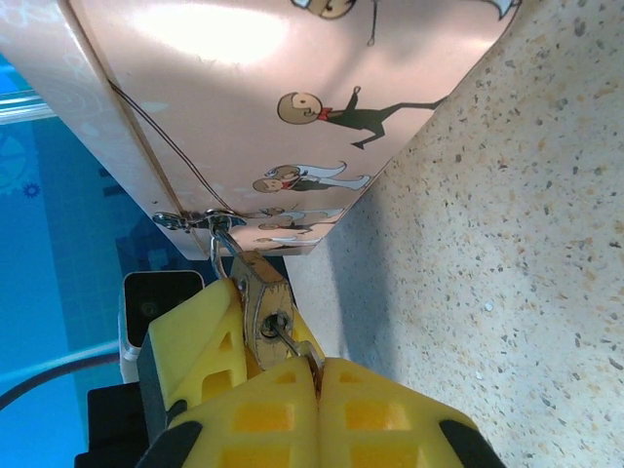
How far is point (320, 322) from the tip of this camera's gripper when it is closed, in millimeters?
430

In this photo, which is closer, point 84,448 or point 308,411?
point 308,411

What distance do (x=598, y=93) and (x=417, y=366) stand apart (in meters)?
0.189

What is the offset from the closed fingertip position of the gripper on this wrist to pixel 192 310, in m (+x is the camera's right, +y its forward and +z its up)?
(-0.041, 0.032, 0.011)

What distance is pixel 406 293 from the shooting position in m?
0.234

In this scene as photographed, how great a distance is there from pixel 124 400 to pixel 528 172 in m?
0.175

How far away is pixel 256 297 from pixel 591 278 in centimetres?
9.7

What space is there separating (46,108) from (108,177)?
184mm

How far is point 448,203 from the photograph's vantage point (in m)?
0.168

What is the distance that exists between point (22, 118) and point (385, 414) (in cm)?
94.1

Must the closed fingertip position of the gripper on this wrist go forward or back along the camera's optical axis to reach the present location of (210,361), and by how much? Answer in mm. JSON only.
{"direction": "forward", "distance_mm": 22}

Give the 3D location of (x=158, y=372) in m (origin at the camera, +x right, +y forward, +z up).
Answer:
(-0.048, 0.118, -0.042)

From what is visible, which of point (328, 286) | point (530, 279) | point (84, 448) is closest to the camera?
point (530, 279)

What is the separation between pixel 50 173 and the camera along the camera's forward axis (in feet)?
2.426

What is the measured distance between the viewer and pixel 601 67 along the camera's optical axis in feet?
0.305

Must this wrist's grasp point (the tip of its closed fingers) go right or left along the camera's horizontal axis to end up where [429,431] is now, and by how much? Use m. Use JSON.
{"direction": "right", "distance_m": 0.017}

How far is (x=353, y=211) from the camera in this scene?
0.944 feet

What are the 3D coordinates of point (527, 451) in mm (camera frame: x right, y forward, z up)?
(89, 157, -89)

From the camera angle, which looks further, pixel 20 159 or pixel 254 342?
pixel 20 159

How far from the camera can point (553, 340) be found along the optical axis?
0.129 meters

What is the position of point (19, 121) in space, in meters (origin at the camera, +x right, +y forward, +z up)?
(-0.585, 0.753, 0.233)

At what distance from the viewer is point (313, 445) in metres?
0.057

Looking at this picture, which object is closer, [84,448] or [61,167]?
[84,448]

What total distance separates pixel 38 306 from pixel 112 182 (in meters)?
0.263

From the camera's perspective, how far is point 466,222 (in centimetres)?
15.9

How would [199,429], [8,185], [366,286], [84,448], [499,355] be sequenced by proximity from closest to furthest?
[199,429] < [499,355] < [366,286] < [84,448] < [8,185]

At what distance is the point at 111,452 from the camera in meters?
0.143
